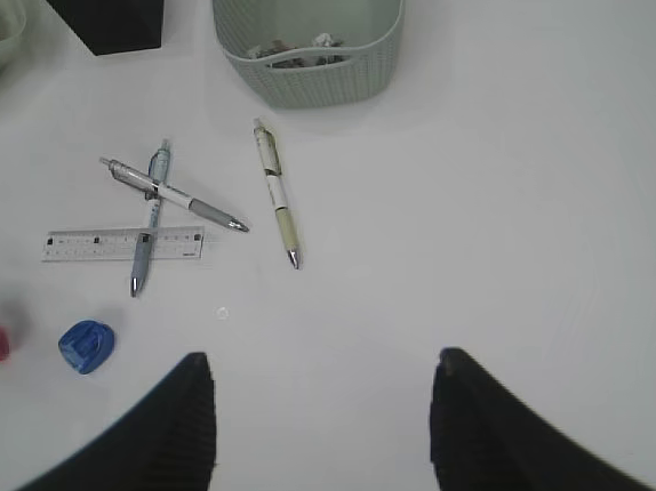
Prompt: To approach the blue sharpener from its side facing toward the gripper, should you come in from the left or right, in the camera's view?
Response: right

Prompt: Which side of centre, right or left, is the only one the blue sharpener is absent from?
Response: right

